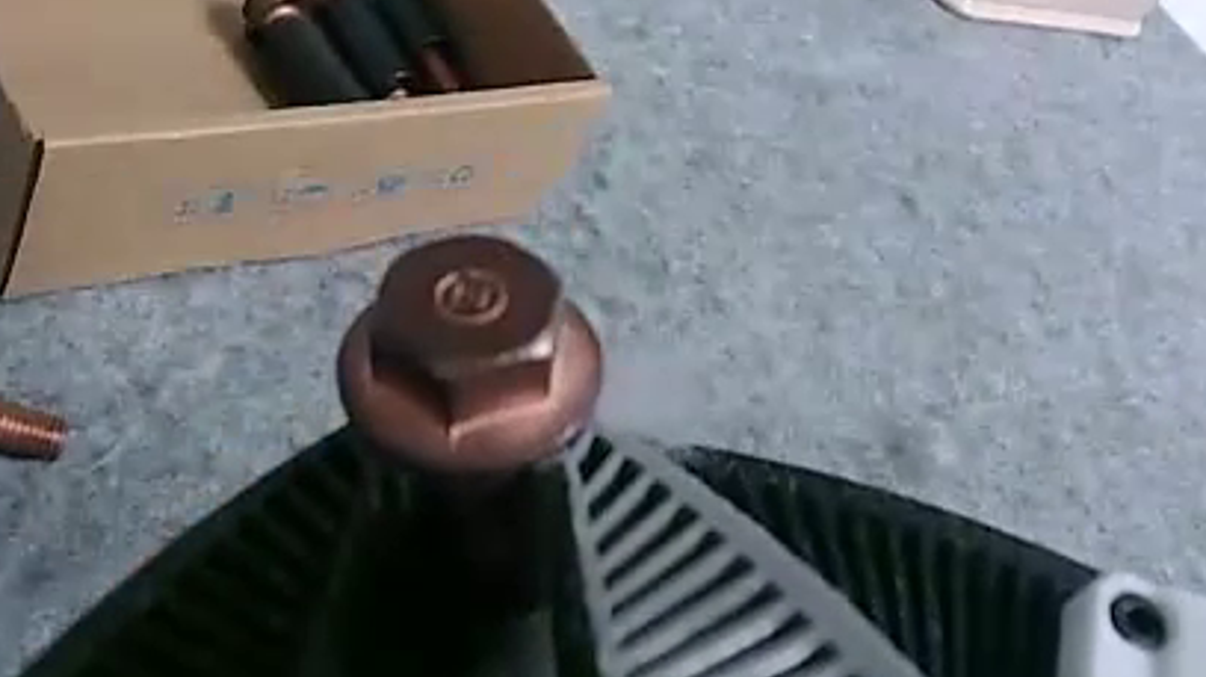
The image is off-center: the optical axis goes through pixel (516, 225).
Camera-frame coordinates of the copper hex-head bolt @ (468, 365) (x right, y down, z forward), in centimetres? (-0.4, 1.1, 10.7)
